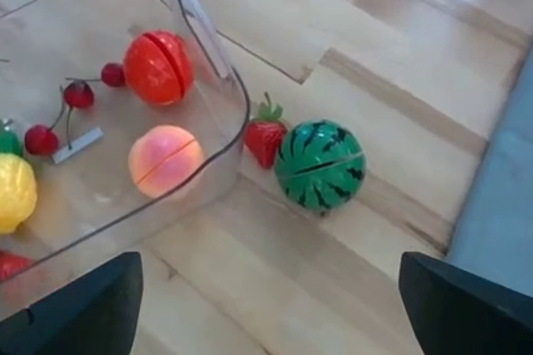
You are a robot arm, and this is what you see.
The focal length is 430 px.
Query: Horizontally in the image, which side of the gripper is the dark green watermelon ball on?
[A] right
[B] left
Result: [A] right
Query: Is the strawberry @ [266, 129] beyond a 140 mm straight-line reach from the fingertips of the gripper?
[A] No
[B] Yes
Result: [B] Yes
